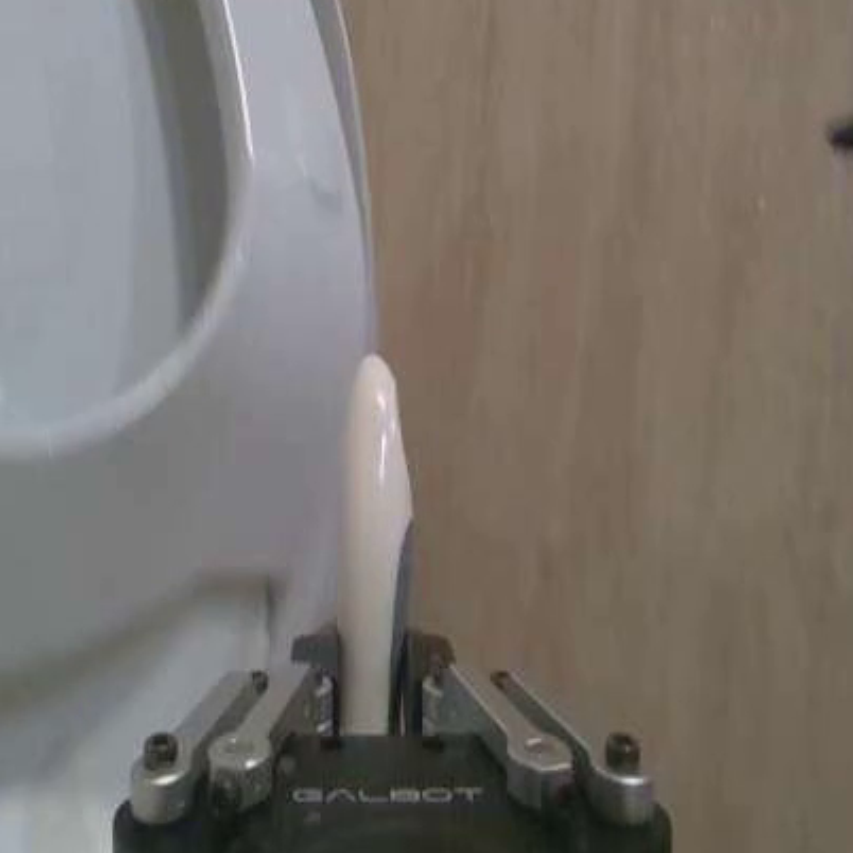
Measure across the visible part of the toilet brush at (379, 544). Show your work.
True size ≈ 1.9 cm
Endpoints: (341, 543), (409, 546)
Size in the image = √((409 - 341)² + (546 - 543)²) = 68 px
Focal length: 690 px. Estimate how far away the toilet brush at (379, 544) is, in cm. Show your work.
Depth = focal length × true size / size in the image = 690 × 1.9 / 68 = 19.3 cm
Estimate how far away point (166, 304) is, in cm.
33.3
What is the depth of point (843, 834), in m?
0.455
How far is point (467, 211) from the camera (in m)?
0.698
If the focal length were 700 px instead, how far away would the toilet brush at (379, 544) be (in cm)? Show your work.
Depth = focal length × true size / size in the image = 700 × 1.9 / 68 = 19.6 cm
